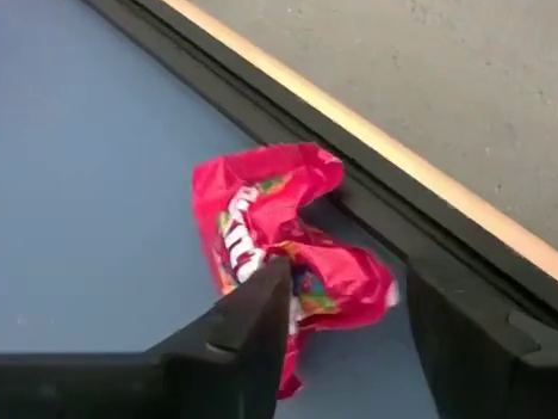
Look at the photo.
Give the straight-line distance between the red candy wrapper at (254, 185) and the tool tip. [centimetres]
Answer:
About 3.7 centimetres
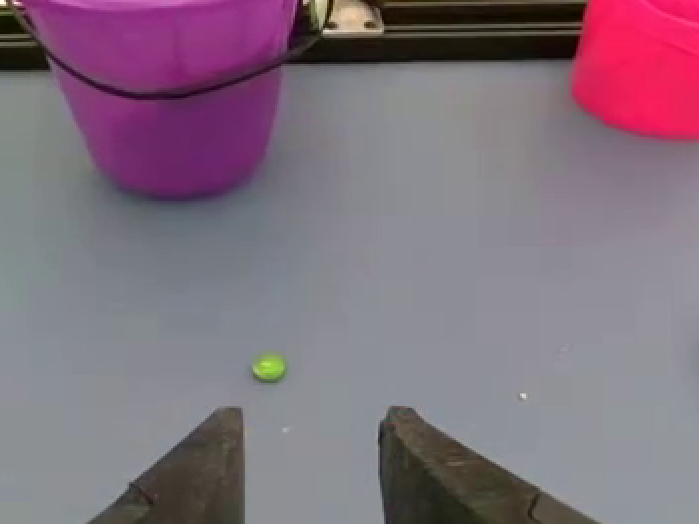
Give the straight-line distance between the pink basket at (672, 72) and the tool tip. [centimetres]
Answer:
About 41.0 centimetres
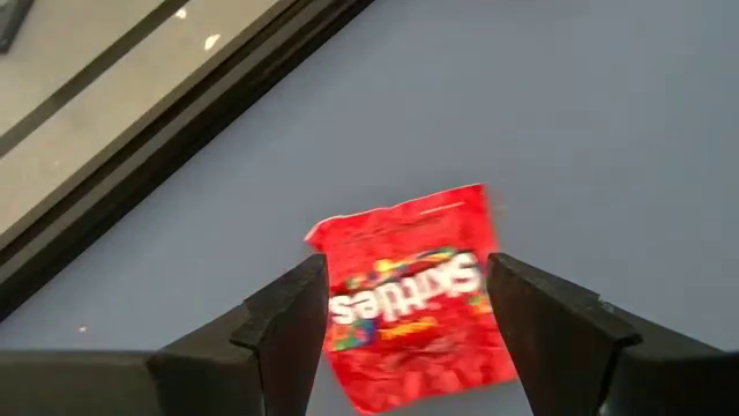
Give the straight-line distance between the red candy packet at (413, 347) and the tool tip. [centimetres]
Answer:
About 4.0 centimetres
